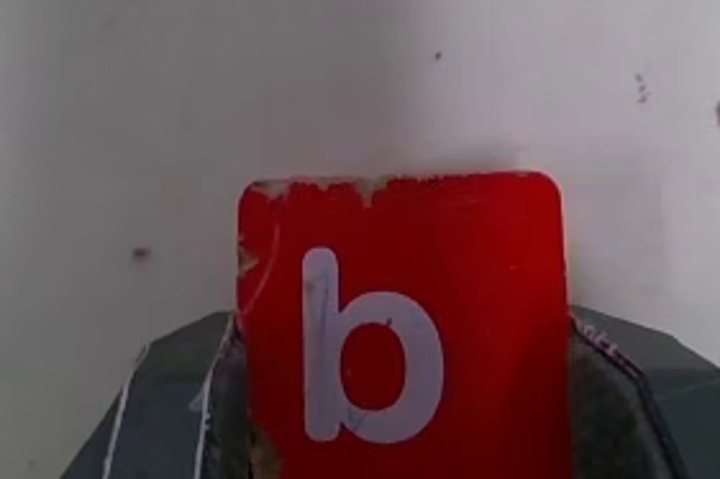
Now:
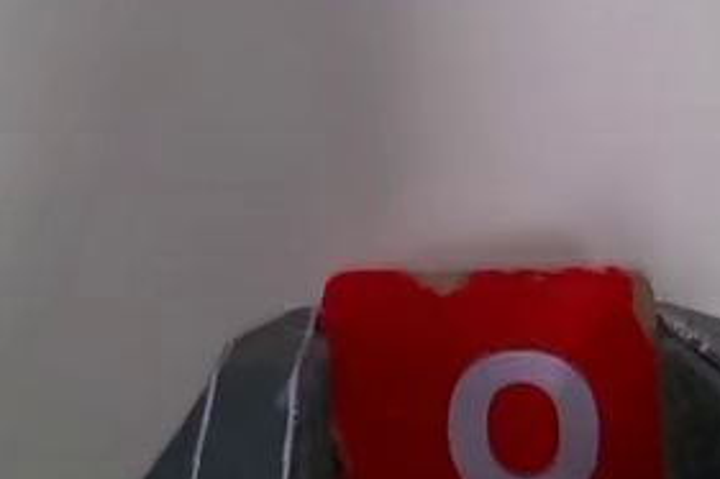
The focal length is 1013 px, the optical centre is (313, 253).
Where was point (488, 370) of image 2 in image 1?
moved
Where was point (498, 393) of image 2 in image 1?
moved
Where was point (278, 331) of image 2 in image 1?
on the gripper
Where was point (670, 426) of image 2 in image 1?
on the gripper
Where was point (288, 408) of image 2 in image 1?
on the gripper
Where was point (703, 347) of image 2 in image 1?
on the gripper
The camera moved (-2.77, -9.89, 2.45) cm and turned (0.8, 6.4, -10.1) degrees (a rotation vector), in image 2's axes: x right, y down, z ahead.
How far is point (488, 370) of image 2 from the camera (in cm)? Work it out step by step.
In image 1: it moved, so can't triangulate
Estimated depth ~ 9.2 cm
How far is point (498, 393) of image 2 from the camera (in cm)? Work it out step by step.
In image 1: it moved, so can't triangulate
Estimated depth ~ 9.2 cm
